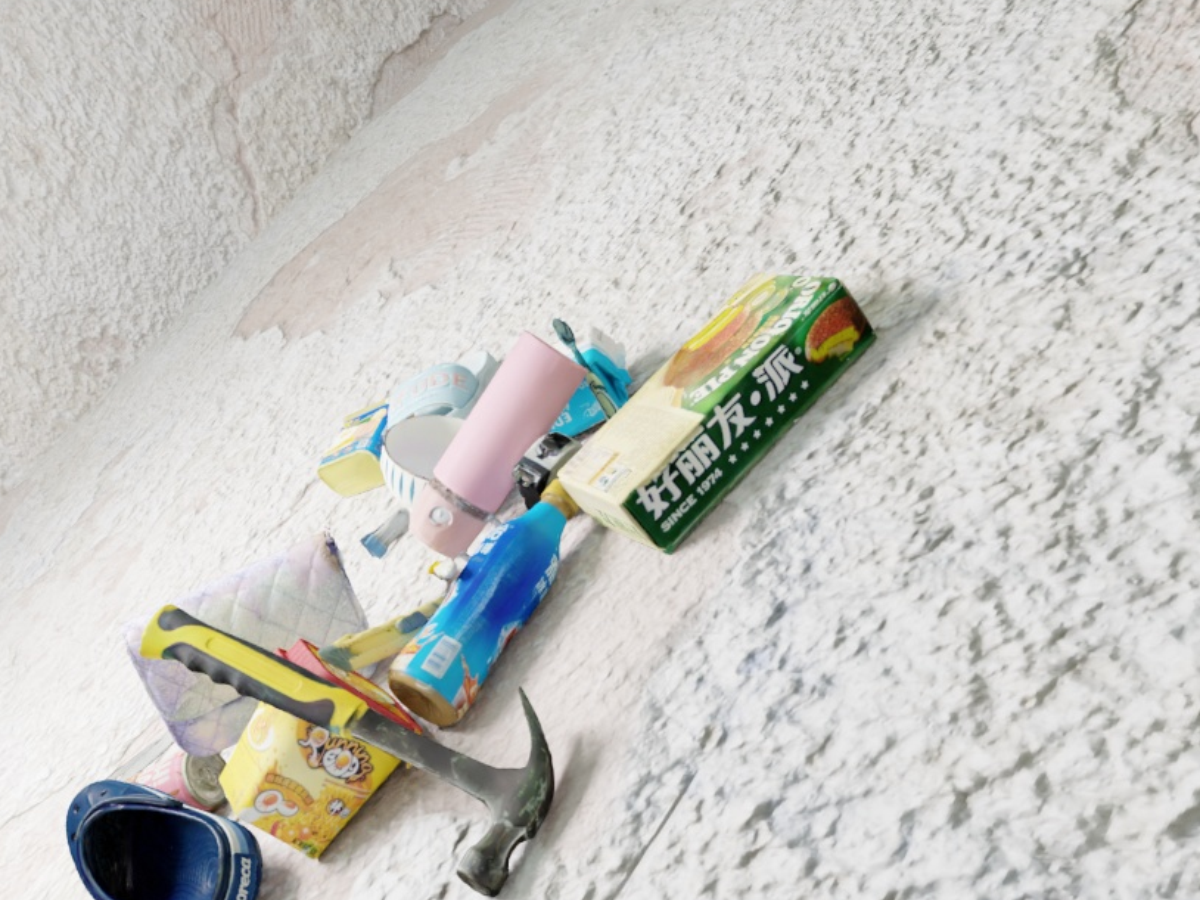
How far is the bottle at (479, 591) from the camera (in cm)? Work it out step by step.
Edges: (568, 494), (412, 713)
Real size across the line of sight ≈ 20.6 cm
Apparent size = √((568 − 412)² + (713 − 494)²) = 269 px
Focal length ≈ 1350 px
Distance = focal length × real size / apparent size = 1350 × 20.6 / 269 = 103.4 cm
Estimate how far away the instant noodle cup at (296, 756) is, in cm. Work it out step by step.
Edges: (371, 680), (244, 825)
Real size across the line of sight ≈ 14.3 cm
Apparent size = √((371 − 244)² + (825 − 680)²) = 193 px
Distance = focal length × real size / apparent size = 1350 × 14.3 / 193 = 100.0 cm
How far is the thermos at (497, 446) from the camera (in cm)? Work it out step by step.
Edges: (557, 349), (430, 550)
Real size across the line of sight ≈ 20.2 cm
Apparent size = √((557 − 430)² + (550 − 349)²) = 238 px
Distance = focal length × real size / apparent size = 1350 × 20.2 / 238 = 114.6 cm
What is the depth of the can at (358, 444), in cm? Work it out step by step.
Edges: (355, 412), (355, 496)
Real size across the line of sight ≈ 9.3 cm
Apparent size = 496 − 412 = 84 px
Distance = focal length × real size / apparent size = 1350 × 9.3 / 84 = 149.5 cm
